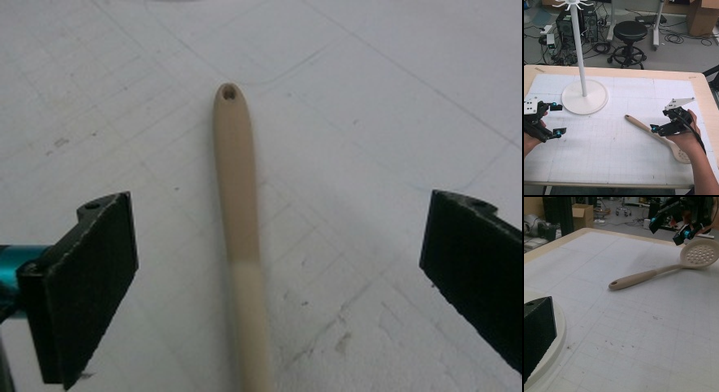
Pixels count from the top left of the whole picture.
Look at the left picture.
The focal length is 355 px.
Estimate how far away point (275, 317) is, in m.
0.17
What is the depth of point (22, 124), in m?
0.22
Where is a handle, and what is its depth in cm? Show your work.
Position in the image: (243, 214)
Edges: (225, 238), (258, 236)
Size in pixels = sqrt((258 - 225)^2 + (238 - 236)^2) = 33 px
Physical size ≈ 1.6 cm
Distance = focal length * physical size / size in pixels = 355 * 1.6 / 33 = 17.2 cm
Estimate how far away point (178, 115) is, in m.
0.22
